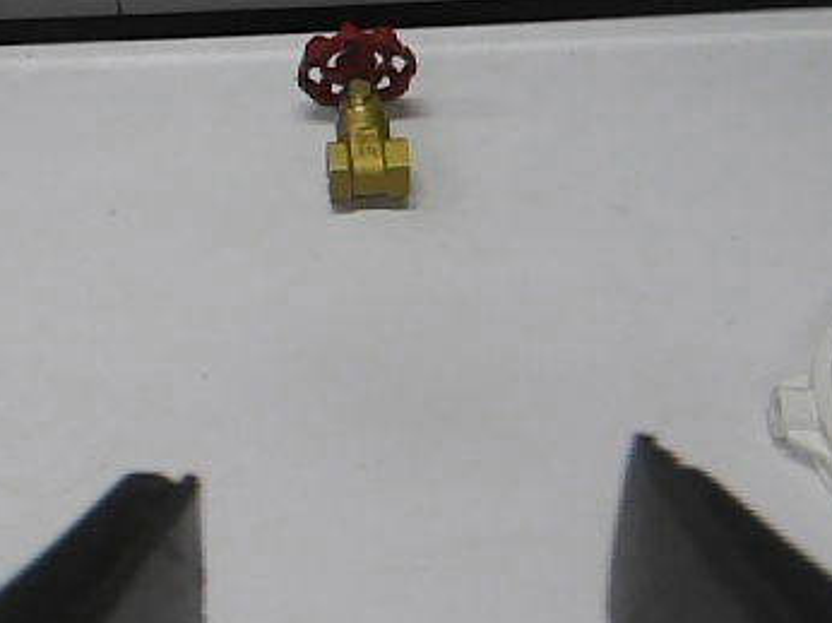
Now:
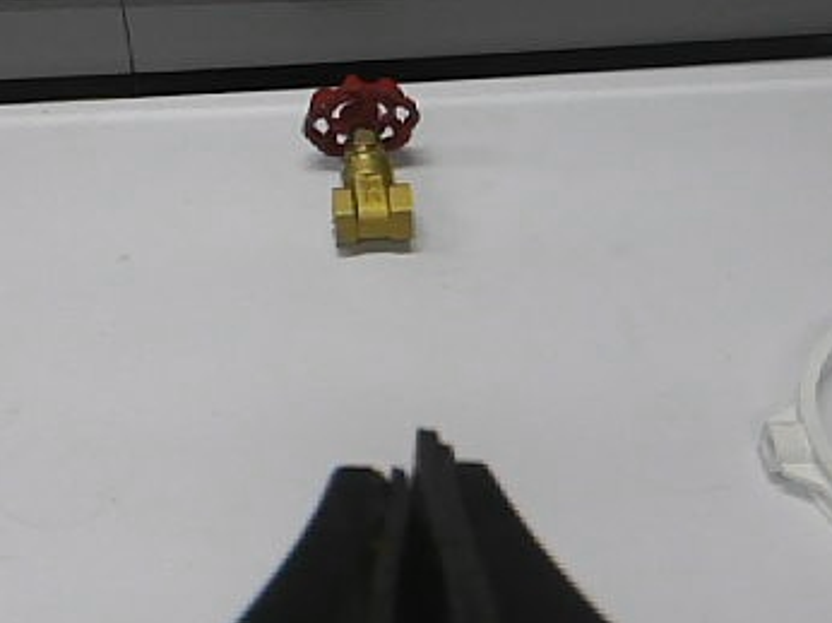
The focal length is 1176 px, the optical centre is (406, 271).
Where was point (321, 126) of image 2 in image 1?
[315, 75]
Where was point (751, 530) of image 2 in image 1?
[749, 504]
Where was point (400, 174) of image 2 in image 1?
[397, 127]
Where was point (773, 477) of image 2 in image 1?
[777, 442]
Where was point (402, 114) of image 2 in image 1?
[399, 63]
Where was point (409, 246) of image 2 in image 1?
[407, 203]
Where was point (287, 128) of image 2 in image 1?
[282, 75]
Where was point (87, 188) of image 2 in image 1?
[73, 137]
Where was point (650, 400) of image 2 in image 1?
[649, 368]
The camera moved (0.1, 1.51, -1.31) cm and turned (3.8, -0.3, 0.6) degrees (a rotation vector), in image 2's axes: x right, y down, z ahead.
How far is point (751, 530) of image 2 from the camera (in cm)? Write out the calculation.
Match in image 1: (749, 504)
Lens distortion: small
Corrected for the turn = (749, 504) rotated by (-3.8, 0.3, -0.6) degrees = (764, 583)
Disparity in y = 583 - 530 = 53 px
Pixels from centre = 583 - 271 = 312 px
Depth = (focal length * move down - pixels from centre * move ahead) / disparity = (1176 * 1.51 - 312 * (-1.31)) / 53 = (1775.76 - (-408.72)) / 53 = 2184.48 / 53 = 41.2 cm
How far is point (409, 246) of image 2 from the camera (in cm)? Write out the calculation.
Match in image 1: (407, 203)
Lens distortion: small
Corrected for the turn = (407, 203) rotated by (-3.8, 0.3, -0.6) degrees = (413, 281)
Disparity in y = 281 - 246 = 35 px
Pixels from centre = 281 - 271 = 10 px
Depth = (focal length * move down - pixels from centre * move ahead) / disparity = (1176 * 1.51 - 10 * (-1.31)) / 35 = (1775.76 - (-13.1)) / 35 = 1788.86 / 35 = 51.1 cm
